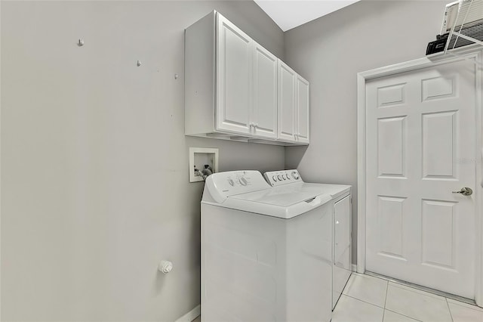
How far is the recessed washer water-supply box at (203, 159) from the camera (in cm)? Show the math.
Edges: (199, 147), (199, 181)
True size ≈ 25.9 cm
Apparent size = 181 − 147 = 34 px
Focal length ≈ 220 px
Depth = focal length × true size / apparent size = 220 × 25.9 / 34 = 167.6 cm
